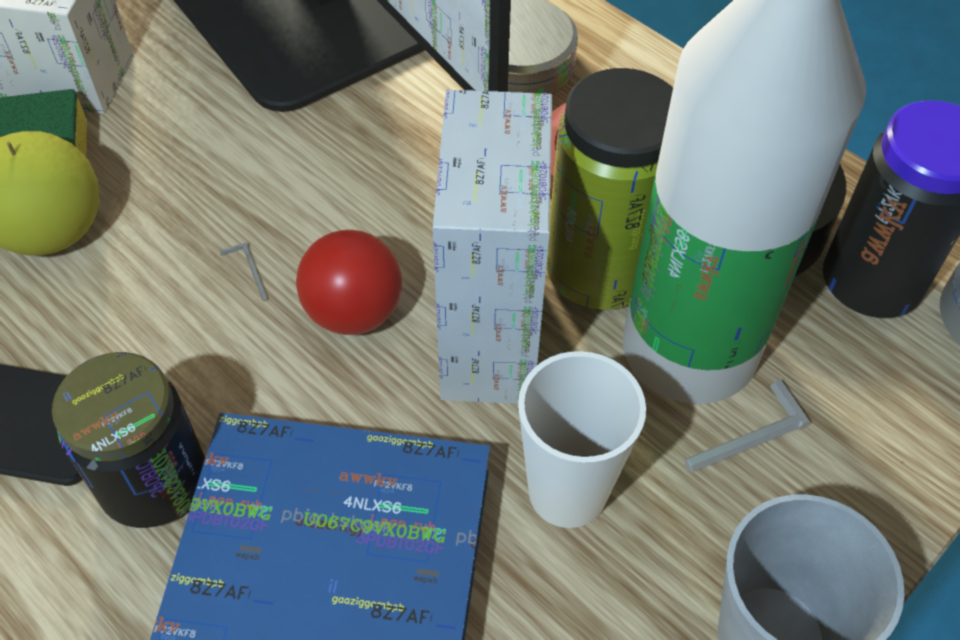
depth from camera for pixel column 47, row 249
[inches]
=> 28.5
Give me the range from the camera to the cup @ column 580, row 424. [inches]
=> 25.0
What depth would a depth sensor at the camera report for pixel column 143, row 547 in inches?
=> 25.0
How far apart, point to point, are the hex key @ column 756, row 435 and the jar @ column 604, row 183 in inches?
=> 7.2
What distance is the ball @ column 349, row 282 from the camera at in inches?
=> 26.3
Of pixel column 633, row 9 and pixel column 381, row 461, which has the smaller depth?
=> pixel column 381, row 461
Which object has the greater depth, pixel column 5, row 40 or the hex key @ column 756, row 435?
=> pixel column 5, row 40
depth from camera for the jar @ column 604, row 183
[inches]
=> 24.6
